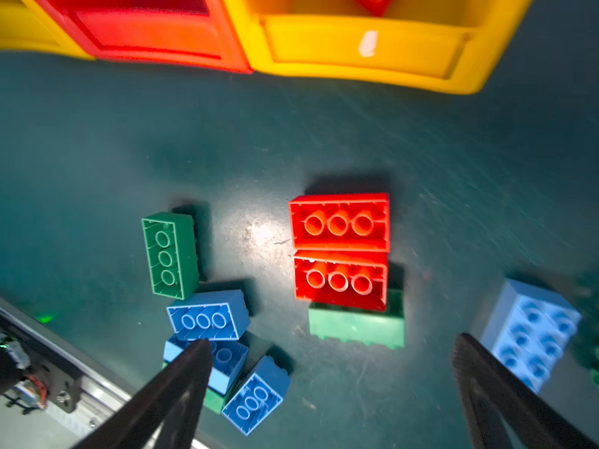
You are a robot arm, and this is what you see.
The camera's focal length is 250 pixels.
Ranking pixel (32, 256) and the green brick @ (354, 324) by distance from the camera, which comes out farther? pixel (32, 256)
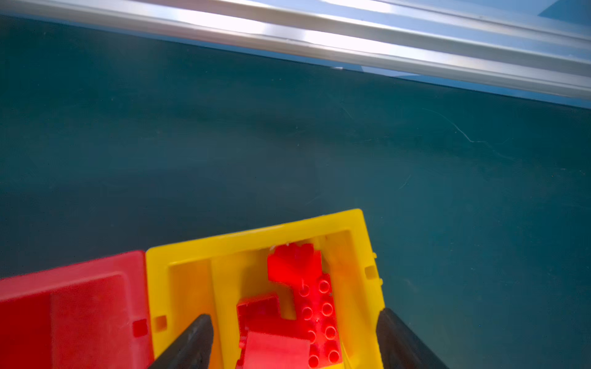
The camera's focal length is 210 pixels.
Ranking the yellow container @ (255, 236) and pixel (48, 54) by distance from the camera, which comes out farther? pixel (48, 54)
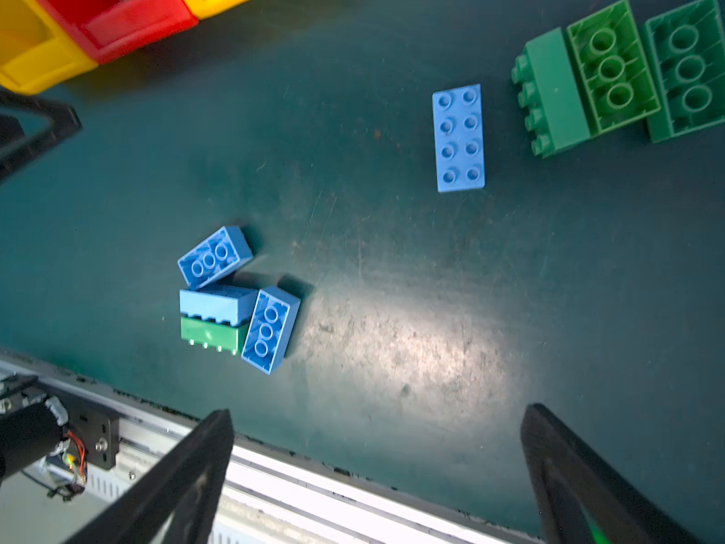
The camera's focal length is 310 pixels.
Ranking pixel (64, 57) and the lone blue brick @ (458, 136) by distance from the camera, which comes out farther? pixel (64, 57)
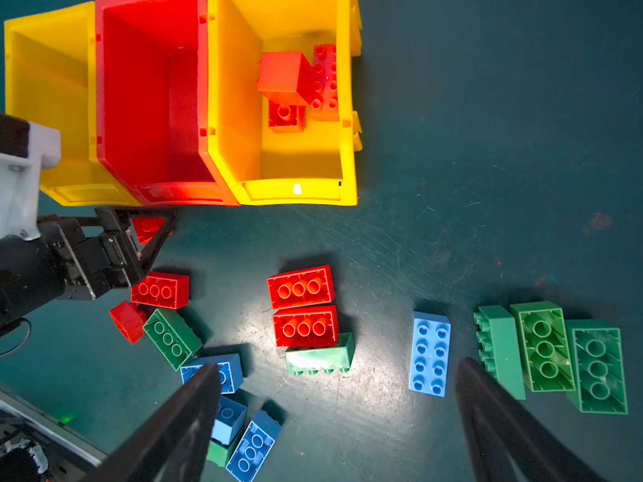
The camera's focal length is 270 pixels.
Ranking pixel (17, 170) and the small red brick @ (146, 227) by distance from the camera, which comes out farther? the small red brick @ (146, 227)
